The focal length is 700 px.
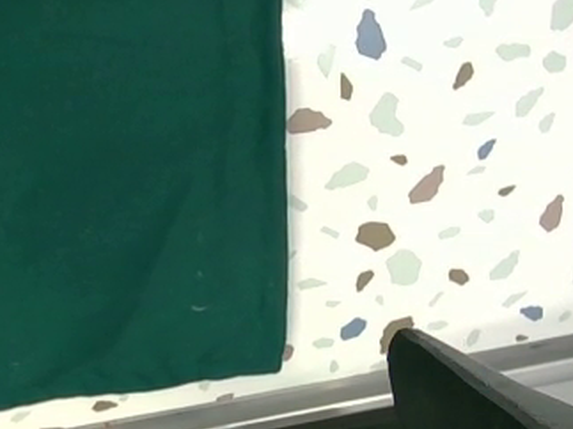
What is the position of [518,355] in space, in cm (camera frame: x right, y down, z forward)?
(13.5, 8.3, 42.5)

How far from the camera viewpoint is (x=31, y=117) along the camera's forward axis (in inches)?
11.06

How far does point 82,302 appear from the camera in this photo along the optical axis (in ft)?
1.08

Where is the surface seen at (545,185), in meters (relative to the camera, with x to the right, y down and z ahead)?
(0.129, -0.014, 0.371)

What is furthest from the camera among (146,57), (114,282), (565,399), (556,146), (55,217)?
(565,399)

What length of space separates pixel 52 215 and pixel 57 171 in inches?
0.86

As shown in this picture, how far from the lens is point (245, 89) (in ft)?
0.99

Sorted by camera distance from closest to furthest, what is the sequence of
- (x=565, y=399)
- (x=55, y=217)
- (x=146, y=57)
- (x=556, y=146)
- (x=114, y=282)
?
(x=146, y=57) → (x=55, y=217) → (x=114, y=282) → (x=556, y=146) → (x=565, y=399)

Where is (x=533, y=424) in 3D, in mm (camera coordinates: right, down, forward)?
(32, 28, 95)

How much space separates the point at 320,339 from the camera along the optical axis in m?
0.38

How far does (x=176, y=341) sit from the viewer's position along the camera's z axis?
0.35m

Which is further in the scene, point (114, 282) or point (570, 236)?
point (570, 236)

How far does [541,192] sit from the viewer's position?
1.224 feet

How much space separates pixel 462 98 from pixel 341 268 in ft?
0.33

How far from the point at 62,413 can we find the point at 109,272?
97mm

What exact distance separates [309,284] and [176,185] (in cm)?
9.4

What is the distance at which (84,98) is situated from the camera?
284mm

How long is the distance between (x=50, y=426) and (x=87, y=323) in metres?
0.08

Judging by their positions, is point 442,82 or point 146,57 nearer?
point 146,57

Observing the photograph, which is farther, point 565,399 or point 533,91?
point 565,399

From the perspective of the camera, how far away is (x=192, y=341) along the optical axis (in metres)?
0.36

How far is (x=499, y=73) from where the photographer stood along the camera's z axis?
33.4 cm

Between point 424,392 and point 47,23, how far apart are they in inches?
8.25
